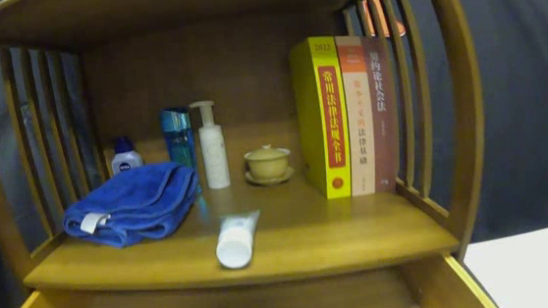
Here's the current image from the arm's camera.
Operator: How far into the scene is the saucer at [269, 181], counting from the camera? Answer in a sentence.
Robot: Relative to the camera, the saucer at [269, 181] sits at a depth of 561 millimetres.
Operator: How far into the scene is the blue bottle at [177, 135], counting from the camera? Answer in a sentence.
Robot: Relative to the camera, the blue bottle at [177, 135] sits at a depth of 536 millimetres.
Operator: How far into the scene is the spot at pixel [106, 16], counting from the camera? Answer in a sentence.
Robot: Relative to the camera, the spot at pixel [106, 16] sits at a depth of 378 millimetres.
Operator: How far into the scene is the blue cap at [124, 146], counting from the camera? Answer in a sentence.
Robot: Relative to the camera, the blue cap at [124, 146] sits at a depth of 558 millimetres.
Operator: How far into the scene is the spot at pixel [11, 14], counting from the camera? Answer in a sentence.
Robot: Relative to the camera, the spot at pixel [11, 14] sits at a depth of 241 millimetres.
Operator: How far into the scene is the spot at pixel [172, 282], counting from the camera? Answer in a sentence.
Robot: Relative to the camera, the spot at pixel [172, 282] sits at a depth of 283 millimetres.
